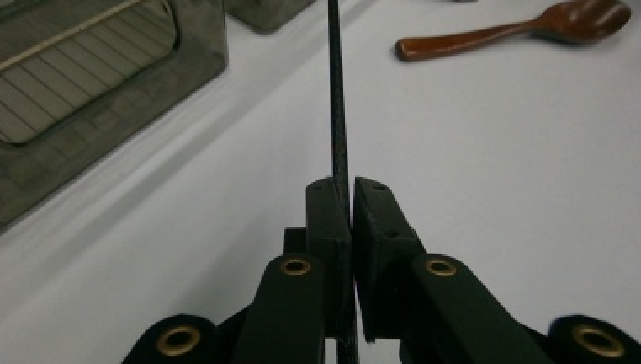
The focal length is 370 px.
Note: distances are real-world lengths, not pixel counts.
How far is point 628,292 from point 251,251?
0.18 m

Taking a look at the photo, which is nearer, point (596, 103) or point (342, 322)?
point (342, 322)

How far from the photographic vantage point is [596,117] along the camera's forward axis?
9.17 inches

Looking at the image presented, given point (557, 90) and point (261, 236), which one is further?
point (557, 90)

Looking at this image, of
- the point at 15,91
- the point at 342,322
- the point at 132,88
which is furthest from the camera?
the point at 15,91

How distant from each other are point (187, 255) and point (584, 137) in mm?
235

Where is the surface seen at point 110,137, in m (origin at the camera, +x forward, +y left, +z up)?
(0.169, 0.099, 0.021)

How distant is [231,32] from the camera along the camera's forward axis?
232 mm

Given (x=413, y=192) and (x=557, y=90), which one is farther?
(x=557, y=90)

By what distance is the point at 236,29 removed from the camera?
0.23 m

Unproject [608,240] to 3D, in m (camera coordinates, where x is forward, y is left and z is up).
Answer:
(0.189, -0.148, -0.030)

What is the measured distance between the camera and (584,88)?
246mm

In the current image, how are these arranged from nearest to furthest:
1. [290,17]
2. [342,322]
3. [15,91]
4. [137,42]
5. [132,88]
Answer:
[342,322] < [132,88] < [15,91] < [137,42] < [290,17]

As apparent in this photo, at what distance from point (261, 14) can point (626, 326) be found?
0.25m

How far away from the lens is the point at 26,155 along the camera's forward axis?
139 millimetres

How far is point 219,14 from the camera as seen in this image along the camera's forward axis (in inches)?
7.23

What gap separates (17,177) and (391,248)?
0.490 ft

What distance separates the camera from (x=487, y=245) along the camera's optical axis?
0.585 ft

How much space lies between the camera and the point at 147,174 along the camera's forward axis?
0.17 m

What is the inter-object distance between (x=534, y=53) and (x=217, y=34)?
0.21 m

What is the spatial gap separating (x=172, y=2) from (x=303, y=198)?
0.10 m

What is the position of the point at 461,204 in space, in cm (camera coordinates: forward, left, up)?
(18.8, -7.2, -1.2)

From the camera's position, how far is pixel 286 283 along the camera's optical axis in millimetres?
65
